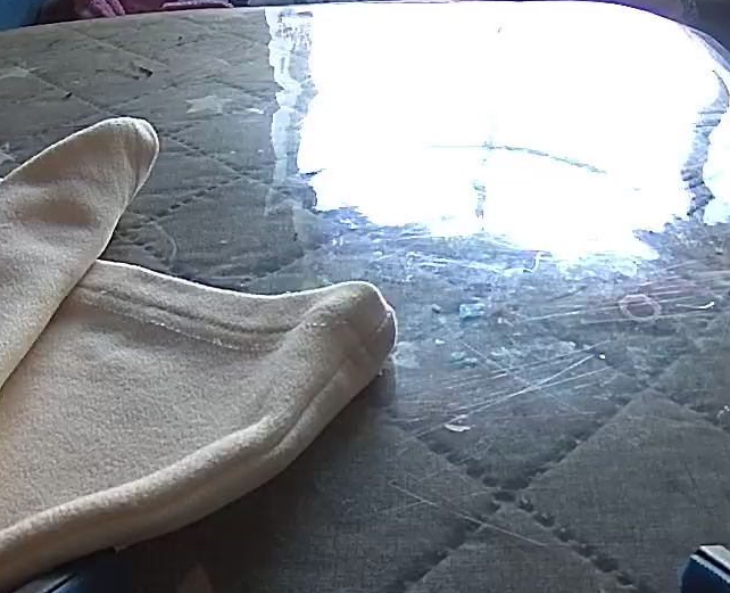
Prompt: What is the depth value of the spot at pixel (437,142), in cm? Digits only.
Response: 33.4

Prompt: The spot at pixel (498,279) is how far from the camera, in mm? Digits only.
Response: 250

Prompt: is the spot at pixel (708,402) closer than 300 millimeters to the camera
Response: Yes

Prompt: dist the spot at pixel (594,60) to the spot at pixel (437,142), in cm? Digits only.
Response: 14.3

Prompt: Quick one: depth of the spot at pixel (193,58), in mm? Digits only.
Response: 438

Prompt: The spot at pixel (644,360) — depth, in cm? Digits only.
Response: 21.6

